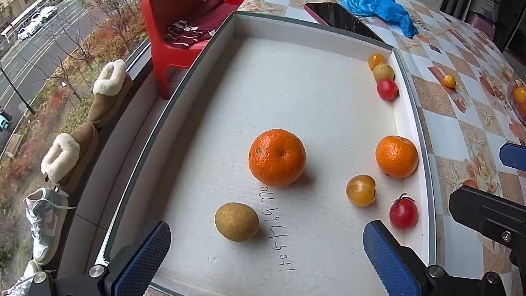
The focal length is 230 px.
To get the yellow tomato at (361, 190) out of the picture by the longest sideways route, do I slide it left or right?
left

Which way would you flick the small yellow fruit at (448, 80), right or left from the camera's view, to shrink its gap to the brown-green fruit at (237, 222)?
left

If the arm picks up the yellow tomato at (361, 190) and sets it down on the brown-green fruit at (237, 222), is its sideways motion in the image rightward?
no

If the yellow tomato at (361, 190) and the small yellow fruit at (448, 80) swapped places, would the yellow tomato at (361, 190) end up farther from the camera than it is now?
yes

